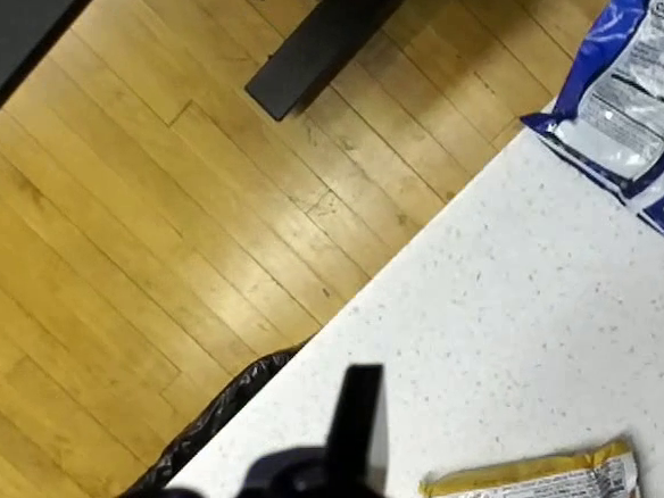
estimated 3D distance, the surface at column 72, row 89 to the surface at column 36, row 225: 0.24 metres
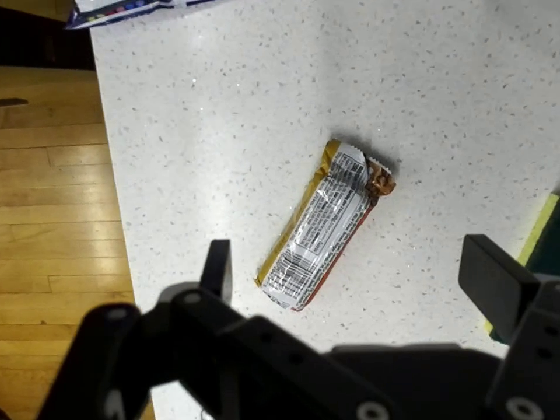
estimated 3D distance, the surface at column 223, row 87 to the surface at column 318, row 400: 0.25 metres
